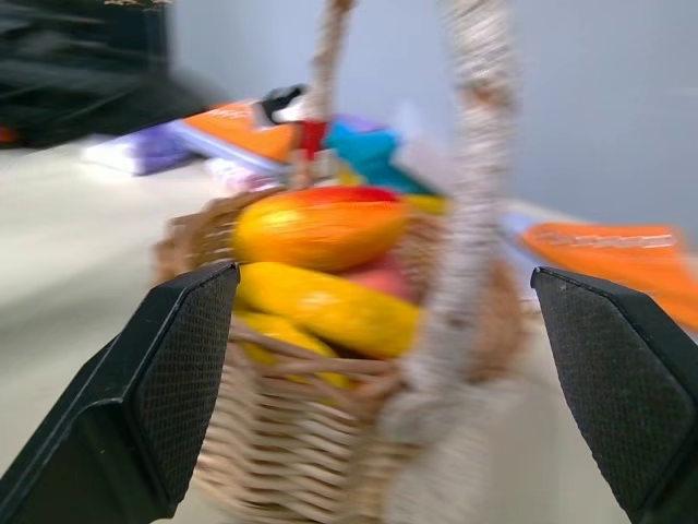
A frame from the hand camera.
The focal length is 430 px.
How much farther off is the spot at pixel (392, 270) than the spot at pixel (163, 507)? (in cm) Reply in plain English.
Something like 23.4 centimeters.
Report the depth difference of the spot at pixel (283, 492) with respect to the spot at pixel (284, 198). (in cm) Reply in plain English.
Looks like -9.1 centimeters.
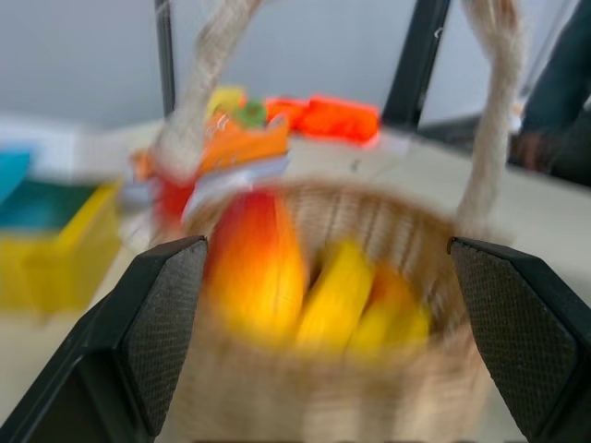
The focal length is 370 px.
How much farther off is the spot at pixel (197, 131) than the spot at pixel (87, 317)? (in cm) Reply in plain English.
Something like 9.4 centimeters.
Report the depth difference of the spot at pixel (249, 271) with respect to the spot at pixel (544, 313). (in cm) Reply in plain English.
Looks like 11.5 centimeters.
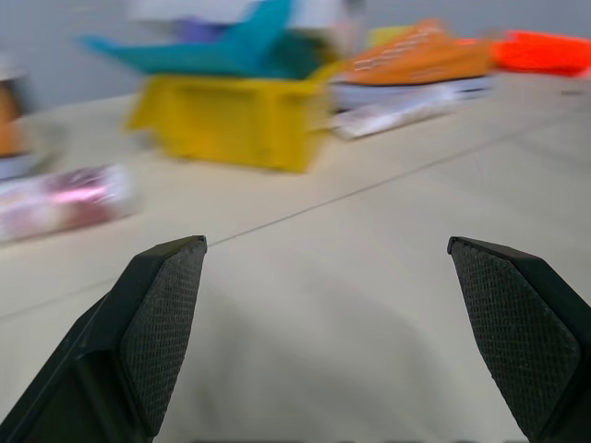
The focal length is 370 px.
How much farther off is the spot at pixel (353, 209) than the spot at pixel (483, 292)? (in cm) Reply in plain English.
Something like 17.2 centimeters.
